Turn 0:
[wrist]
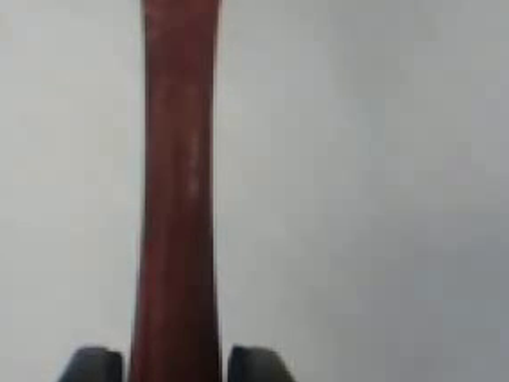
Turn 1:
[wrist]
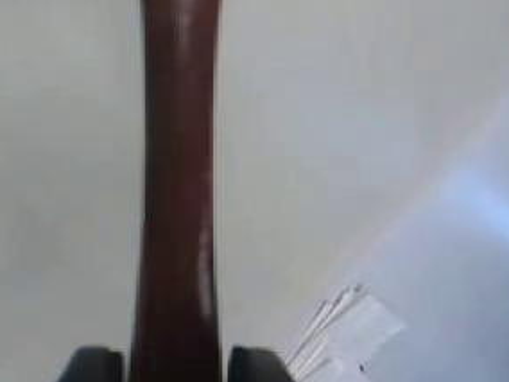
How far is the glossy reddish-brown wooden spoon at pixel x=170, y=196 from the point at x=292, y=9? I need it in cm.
24.4 cm
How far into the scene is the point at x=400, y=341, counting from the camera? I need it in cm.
69.6 cm
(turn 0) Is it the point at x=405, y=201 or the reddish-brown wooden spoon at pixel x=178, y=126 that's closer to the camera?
The reddish-brown wooden spoon at pixel x=178, y=126
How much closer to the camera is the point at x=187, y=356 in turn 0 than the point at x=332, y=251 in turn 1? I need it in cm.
39.6 cm
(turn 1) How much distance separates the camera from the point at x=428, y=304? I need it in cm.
69.2 cm
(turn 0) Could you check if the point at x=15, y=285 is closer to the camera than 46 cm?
Yes
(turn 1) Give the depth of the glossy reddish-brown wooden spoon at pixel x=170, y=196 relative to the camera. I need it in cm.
10.0 cm
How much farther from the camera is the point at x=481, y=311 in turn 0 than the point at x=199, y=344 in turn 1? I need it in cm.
26.7 cm
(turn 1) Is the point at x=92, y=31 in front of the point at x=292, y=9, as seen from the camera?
Yes
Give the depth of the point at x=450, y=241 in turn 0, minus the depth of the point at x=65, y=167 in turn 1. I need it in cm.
5.1 cm
